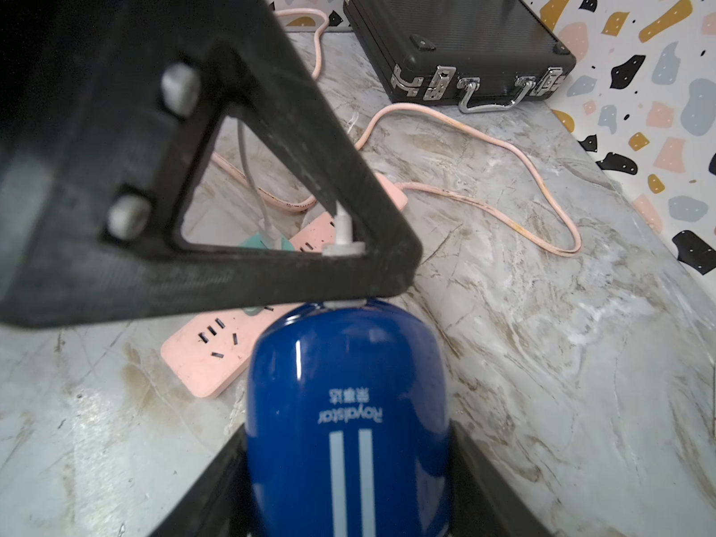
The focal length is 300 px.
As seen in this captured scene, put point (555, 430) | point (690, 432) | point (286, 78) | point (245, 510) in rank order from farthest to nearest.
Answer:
point (690, 432) > point (555, 430) > point (245, 510) > point (286, 78)

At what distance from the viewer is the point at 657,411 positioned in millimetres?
295

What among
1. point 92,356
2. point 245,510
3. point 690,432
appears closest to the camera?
point 245,510

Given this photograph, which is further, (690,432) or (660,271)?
(660,271)

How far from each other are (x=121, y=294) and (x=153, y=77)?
0.105 ft

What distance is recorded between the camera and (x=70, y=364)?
19.0 cm

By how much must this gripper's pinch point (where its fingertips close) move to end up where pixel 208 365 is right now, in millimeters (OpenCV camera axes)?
(-92, 6, 90)

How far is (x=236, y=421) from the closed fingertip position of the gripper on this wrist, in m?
0.140

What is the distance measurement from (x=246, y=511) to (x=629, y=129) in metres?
0.612

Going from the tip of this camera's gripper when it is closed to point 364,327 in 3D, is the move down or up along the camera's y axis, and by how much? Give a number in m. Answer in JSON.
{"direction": "up", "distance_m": 0.036}

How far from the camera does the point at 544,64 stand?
41.9 cm

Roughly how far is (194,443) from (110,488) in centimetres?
4.6

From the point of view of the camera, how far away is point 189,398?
0.200 metres

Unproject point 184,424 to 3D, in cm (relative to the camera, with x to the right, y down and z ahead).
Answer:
(-11.3, 9.4, 19.3)

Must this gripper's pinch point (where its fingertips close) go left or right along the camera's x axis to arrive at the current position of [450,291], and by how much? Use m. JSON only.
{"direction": "right", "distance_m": 0.090}

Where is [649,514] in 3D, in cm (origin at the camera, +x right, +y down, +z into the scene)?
(23.5, 18.5, 24.9)

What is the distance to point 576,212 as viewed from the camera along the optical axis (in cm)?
39.3

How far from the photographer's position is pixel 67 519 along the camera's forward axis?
16.2 centimetres

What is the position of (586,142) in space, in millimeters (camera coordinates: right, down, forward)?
(369, -190, 495)

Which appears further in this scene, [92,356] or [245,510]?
[92,356]

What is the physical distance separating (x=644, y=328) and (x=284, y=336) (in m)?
0.423

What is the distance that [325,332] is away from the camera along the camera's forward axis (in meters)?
0.074

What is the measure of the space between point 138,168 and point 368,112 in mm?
367

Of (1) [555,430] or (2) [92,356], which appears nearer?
(2) [92,356]

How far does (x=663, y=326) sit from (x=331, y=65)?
491 mm

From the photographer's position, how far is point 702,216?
16.05 inches

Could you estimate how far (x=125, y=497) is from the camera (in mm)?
171
